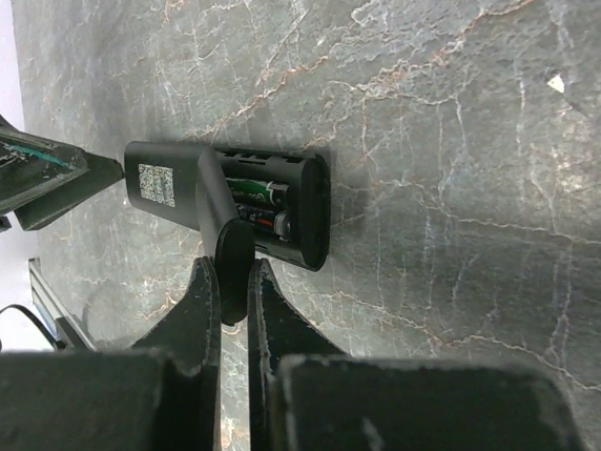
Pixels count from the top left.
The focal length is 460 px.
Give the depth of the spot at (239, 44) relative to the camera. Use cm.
About 18.1 centimeters
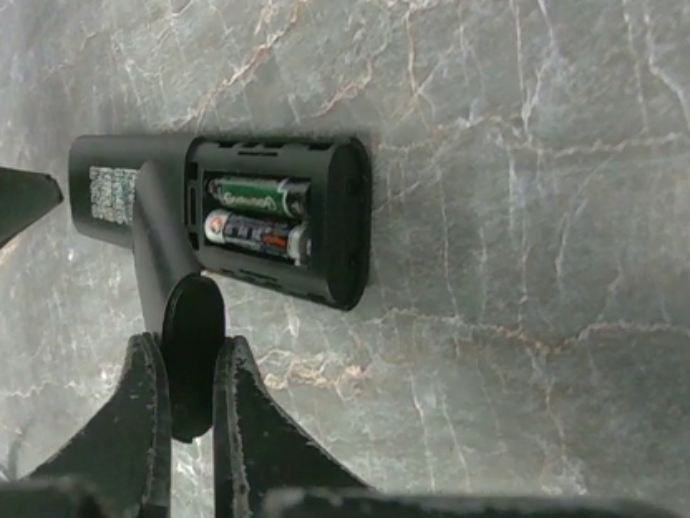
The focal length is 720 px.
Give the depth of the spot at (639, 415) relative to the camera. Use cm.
About 12.8 centimeters
